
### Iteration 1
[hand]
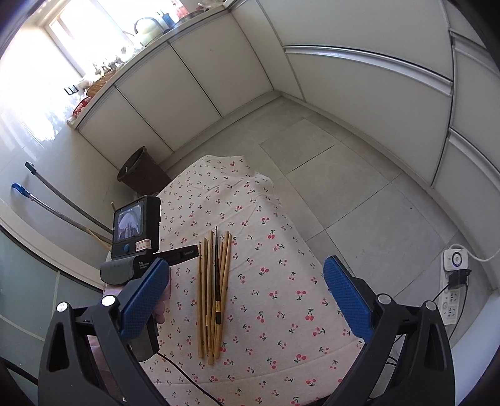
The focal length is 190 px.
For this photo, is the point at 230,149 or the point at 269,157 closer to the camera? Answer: point at 269,157

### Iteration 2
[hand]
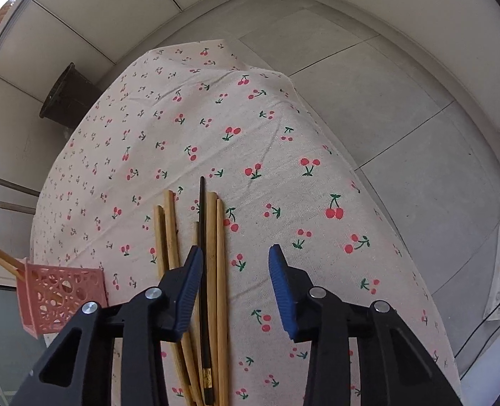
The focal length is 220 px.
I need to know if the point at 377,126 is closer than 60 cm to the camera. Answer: yep

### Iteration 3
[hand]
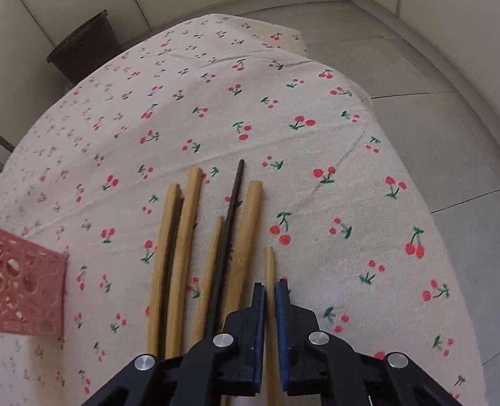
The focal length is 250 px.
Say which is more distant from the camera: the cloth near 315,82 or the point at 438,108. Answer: point at 438,108
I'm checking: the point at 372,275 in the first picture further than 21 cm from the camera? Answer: yep

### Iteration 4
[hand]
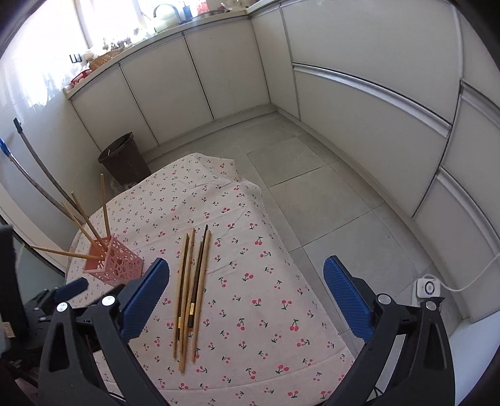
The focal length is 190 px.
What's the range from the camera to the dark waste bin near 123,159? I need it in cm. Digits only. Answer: 86.1
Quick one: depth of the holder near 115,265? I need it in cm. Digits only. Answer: 26.9
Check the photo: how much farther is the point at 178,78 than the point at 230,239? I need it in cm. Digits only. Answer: 55.2
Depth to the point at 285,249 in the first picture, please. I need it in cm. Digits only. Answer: 30.7
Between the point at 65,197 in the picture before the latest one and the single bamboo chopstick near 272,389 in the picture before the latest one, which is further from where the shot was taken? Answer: point at 65,197 in the picture before the latest one

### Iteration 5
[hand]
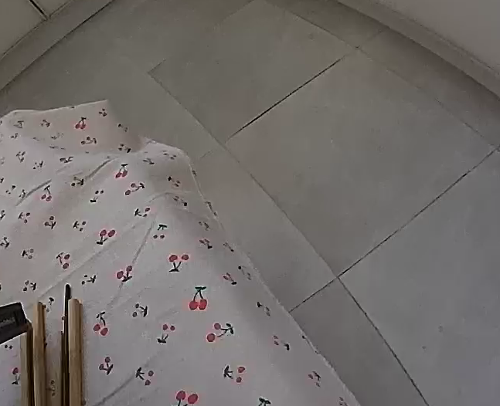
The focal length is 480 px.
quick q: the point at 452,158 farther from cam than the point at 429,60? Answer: nope
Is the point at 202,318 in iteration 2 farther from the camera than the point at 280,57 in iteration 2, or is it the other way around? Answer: point at 280,57 in iteration 2

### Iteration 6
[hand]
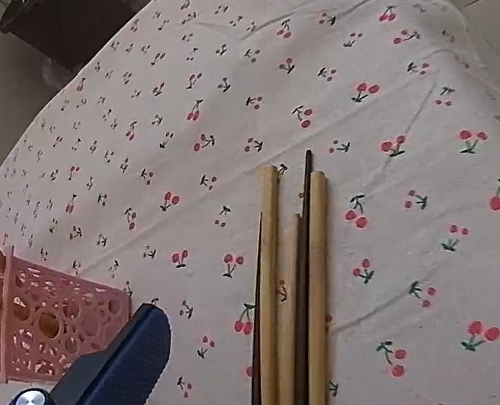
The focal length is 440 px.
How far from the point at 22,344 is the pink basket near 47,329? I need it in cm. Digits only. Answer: 2.3
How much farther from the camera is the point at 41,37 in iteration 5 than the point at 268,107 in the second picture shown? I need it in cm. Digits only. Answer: 94.5
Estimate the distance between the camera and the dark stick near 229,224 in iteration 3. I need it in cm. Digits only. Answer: 13.9
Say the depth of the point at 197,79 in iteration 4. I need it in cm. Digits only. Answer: 93.9
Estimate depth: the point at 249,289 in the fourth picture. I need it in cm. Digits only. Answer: 27.4
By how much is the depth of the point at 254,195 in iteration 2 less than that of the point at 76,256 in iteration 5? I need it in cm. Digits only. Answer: 19.8
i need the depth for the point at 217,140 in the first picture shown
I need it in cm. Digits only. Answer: 122.0
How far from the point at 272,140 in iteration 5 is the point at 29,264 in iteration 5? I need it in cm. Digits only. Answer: 44.3
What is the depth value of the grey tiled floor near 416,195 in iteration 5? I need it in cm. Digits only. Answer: 59.5
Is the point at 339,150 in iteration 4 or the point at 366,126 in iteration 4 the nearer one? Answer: point at 366,126 in iteration 4
